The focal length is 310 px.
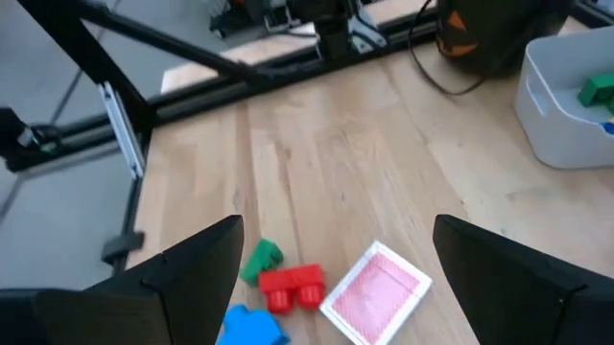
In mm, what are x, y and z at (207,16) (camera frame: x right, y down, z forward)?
(-892, -1401, 2725)

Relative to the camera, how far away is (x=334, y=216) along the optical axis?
37.2 centimetres

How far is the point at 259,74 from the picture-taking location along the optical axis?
523mm

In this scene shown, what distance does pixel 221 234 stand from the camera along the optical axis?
0.09m

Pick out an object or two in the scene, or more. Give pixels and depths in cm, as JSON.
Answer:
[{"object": "green block", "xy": [261, 261], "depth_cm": 32.3}, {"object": "card", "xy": [377, 293], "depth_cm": 29.2}, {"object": "blue block", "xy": [251, 325], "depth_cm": 28.8}]

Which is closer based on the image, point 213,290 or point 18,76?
point 213,290

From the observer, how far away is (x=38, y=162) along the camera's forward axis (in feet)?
1.88

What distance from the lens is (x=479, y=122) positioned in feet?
1.33

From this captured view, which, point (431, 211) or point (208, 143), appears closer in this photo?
point (431, 211)

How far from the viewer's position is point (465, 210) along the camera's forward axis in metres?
0.34

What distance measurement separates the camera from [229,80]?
55.4cm

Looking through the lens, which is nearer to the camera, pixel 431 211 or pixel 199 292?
pixel 199 292

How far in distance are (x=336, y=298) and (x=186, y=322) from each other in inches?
9.90

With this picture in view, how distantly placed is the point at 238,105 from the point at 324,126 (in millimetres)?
174

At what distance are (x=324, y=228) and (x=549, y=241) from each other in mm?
227

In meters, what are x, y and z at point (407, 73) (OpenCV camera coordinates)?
(0.158, -0.162, 0.494)

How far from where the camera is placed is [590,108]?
0.37 m

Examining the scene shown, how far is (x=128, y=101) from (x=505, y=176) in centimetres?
55.8
